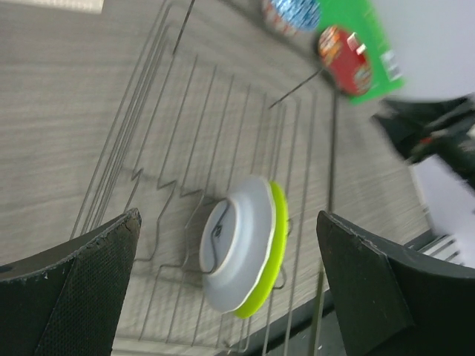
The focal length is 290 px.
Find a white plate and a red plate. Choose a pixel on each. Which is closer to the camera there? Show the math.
White plate: pixel (243, 242), depth ~ 27.1 cm
Red plate: pixel (342, 52), depth ~ 62.0 cm
Compare the depths: 27.1 < 62.0
Closer to the camera: white plate
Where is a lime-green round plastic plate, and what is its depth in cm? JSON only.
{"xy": [256, 300], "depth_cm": 26.2}
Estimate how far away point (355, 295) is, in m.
0.104
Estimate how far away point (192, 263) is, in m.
0.364
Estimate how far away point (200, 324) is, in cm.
35.3
